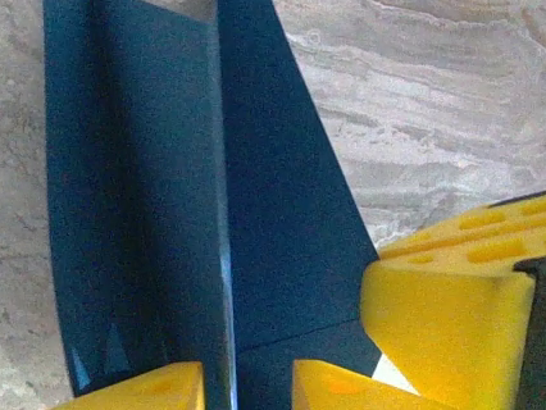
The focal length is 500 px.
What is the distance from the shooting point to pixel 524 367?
0.082 meters

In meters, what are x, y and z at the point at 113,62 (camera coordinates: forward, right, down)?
(0.109, -0.035, -0.032)

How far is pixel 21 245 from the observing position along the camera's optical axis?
0.115 m

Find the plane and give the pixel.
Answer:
(157, 174)

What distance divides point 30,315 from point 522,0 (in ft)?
0.615

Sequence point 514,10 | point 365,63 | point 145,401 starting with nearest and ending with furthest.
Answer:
point 145,401 < point 365,63 < point 514,10

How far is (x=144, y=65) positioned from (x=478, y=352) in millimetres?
79

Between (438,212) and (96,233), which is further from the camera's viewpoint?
(438,212)

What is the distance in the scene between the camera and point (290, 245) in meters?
0.115

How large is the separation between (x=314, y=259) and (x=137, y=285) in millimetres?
43

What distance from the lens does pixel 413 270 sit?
0.321ft

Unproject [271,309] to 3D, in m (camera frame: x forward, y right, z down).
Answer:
(0.119, -0.001, 0.025)

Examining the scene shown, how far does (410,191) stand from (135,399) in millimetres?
118

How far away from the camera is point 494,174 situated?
183mm

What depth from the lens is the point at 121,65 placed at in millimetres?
105

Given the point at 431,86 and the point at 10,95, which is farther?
the point at 431,86

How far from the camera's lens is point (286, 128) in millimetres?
115

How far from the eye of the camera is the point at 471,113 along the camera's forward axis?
0.175 m
